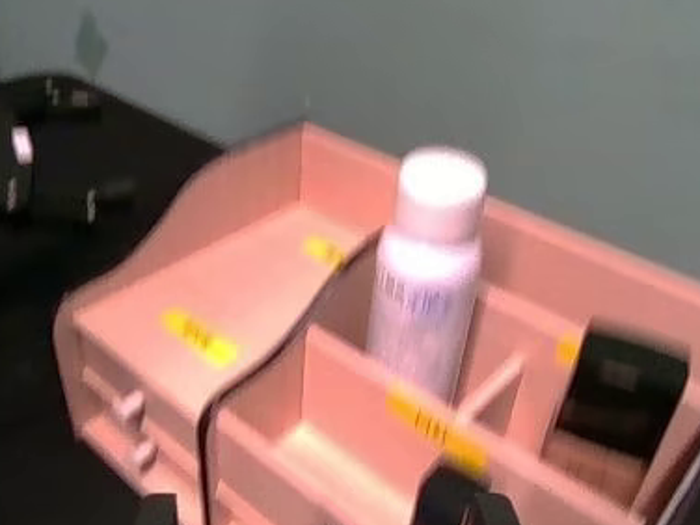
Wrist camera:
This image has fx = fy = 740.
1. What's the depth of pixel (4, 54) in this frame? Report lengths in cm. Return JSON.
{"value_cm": 98.3}
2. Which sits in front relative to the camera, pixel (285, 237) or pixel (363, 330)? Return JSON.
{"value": "pixel (363, 330)"}
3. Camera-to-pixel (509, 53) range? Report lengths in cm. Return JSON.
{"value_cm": 51.1}
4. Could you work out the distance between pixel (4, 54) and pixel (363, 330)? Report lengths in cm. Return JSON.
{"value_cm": 84.0}
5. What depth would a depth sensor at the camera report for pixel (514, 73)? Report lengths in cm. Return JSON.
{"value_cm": 51.5}
